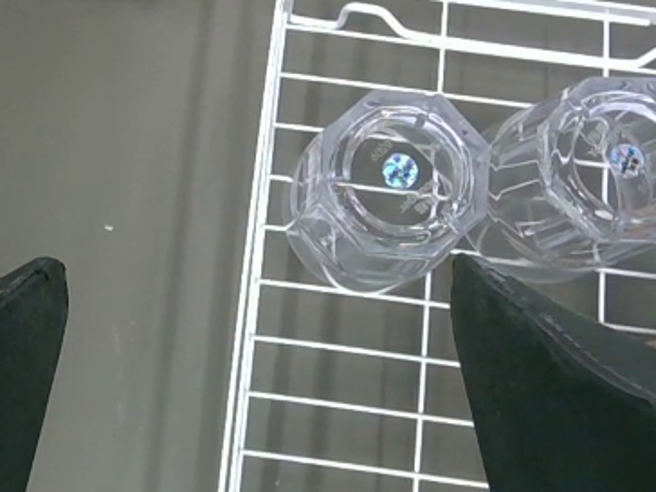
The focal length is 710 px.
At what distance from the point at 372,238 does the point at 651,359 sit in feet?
0.558

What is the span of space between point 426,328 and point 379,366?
0.032 m

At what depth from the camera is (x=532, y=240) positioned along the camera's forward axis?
0.302 meters

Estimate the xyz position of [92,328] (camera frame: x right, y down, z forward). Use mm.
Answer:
(-125, 44, 367)

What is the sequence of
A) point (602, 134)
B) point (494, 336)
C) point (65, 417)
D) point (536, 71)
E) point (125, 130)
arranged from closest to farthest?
point (494, 336), point (602, 134), point (65, 417), point (125, 130), point (536, 71)

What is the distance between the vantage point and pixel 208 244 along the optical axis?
1.245 feet

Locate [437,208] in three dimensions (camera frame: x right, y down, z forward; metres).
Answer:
(0.040, -0.014, 0.266)

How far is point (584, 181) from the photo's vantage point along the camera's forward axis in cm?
27.2

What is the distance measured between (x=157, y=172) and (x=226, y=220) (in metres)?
0.047

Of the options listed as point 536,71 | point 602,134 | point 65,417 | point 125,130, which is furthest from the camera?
point 536,71

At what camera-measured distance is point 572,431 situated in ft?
0.315

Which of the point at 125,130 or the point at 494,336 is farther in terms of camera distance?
the point at 125,130

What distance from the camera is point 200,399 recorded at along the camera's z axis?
1.202 ft

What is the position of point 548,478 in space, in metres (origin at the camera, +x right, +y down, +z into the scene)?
(0.030, 0.032, 0.104)

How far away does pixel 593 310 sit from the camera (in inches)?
15.54

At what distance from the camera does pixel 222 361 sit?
0.371 m

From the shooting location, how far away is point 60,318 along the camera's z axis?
0.468ft

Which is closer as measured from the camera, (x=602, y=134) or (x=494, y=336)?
(x=494, y=336)

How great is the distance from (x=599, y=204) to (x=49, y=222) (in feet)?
0.892

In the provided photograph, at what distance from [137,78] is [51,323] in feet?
0.925

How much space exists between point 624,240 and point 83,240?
0.858 ft

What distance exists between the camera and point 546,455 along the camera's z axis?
0.104 m

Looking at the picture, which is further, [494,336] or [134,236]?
[134,236]
